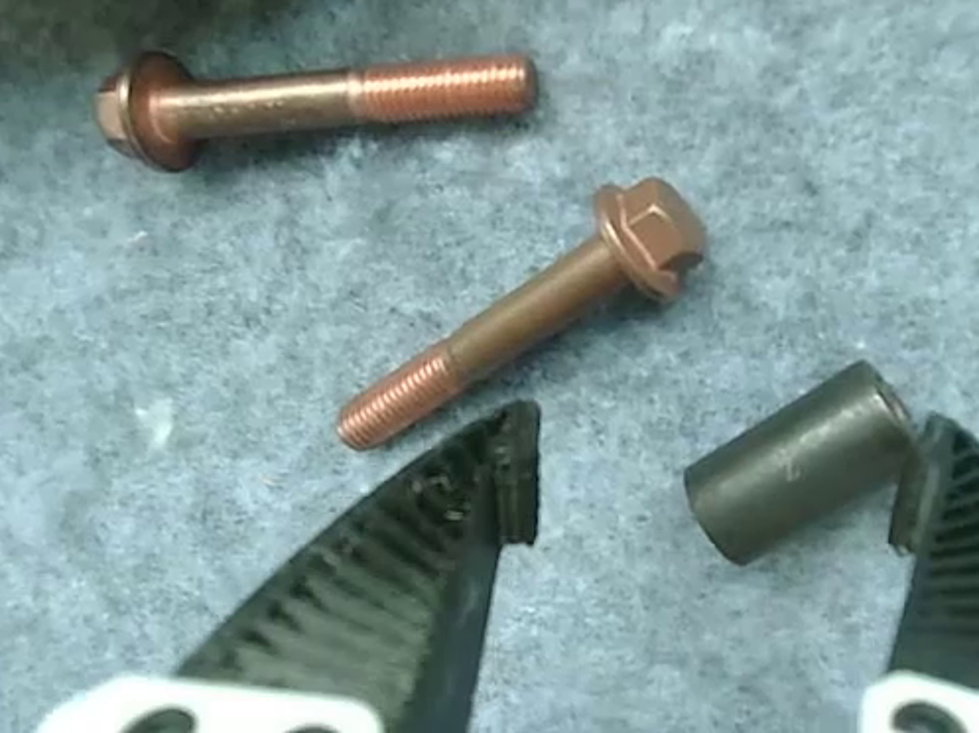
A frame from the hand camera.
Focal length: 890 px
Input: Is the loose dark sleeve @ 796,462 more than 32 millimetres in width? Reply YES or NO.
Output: NO.
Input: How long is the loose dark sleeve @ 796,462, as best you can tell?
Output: 3.4 centimetres.
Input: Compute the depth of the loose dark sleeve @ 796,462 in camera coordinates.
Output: 13.0 centimetres.
